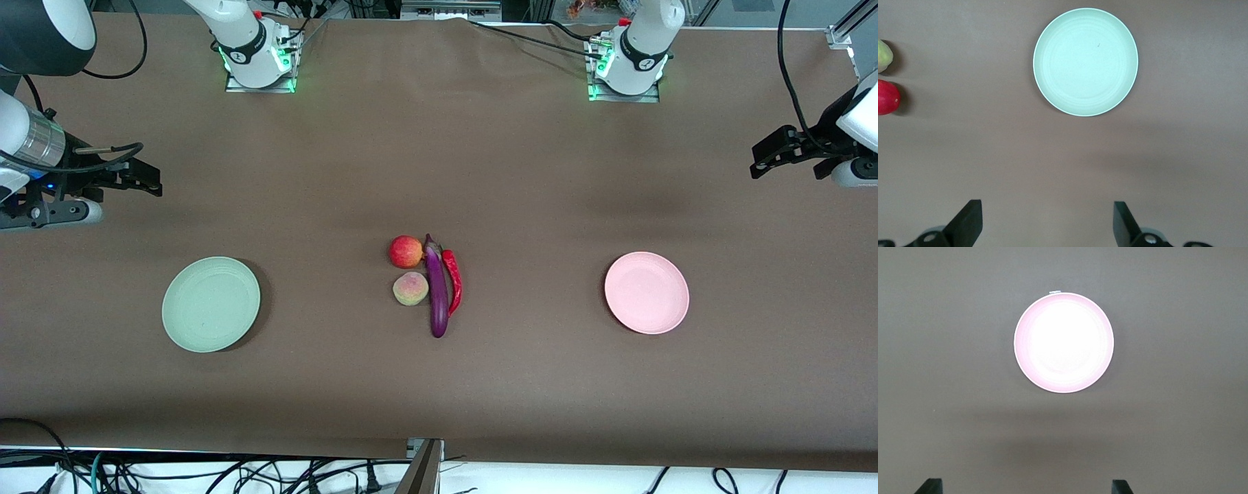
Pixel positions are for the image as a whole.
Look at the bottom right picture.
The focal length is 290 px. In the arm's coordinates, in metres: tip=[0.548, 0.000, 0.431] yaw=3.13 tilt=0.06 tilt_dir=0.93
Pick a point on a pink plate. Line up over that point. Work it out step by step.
Pink plate: at (1063, 343)
Going straight down, the gripper lands at: (1048, 379)
Gap right in the image: about 0.032 m
Gap up in the image: about 0.072 m
Image right, in the arm's axes = (cos(yaw), sin(yaw)) = (cos(3.13), sin(3.13)) = (-1.000, 0.012)
Image up, in the arm's axes = (-sin(yaw), cos(yaw)) = (-0.012, -1.000)
Move = gap right * image right + gap up * image up = 0.032 * (-1.000, 0.012) + 0.072 * (-0.012, -1.000) = (-0.033, -0.072) m
Target = tip + move = (0.548, 0.000) + (-0.033, -0.072) = (0.515, -0.072) m
Distance to move = sqrt((-0.033)^2 + (-0.072)^2) = 0.079 m
Lined up already (within 0.02 m)? 0.079 >= 0.02, so no
